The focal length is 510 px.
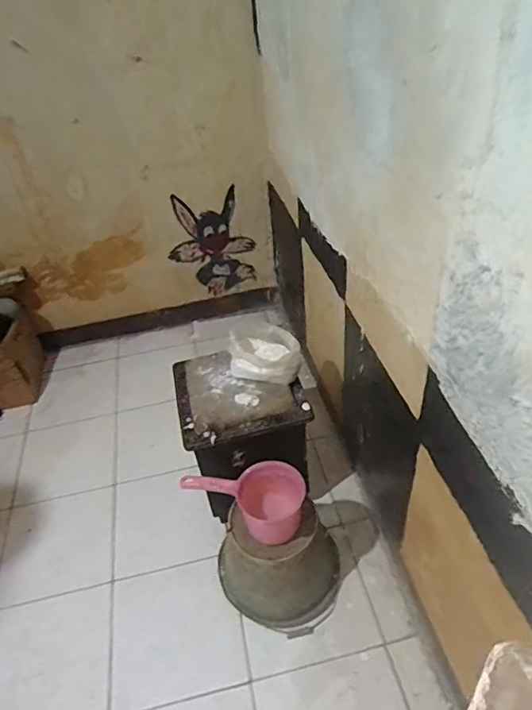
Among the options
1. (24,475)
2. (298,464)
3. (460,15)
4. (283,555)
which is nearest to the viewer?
(460,15)

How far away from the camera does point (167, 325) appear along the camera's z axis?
2.043 meters

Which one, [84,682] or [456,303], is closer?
[456,303]

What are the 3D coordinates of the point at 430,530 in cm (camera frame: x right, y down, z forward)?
(31.2, 33.2, 96.5)

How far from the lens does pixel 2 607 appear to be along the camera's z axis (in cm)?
125.0

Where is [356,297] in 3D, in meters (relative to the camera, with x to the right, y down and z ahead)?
(0.194, -0.123, 1.086)

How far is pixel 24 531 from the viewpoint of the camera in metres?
1.409

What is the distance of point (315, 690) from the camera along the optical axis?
106.4 centimetres

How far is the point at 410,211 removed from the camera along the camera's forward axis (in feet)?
2.479

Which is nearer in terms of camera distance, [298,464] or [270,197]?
[298,464]

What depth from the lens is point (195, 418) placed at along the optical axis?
115.1cm

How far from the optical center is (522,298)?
54.0 centimetres

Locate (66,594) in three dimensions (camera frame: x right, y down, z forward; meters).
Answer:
(-0.493, 0.591, 1.256)

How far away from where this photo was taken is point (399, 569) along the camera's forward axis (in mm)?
1235

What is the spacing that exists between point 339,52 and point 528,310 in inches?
23.94

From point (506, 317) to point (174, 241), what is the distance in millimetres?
1504

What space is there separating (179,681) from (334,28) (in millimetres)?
1315

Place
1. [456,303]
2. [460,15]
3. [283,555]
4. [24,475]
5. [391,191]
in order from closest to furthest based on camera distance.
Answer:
[460,15], [456,303], [391,191], [283,555], [24,475]

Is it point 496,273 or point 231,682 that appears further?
point 231,682

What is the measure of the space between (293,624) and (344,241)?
2.840ft

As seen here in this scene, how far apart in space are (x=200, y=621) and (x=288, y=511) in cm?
39.6

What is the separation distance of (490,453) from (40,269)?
63.49 inches

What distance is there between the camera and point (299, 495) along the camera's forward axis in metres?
1.024
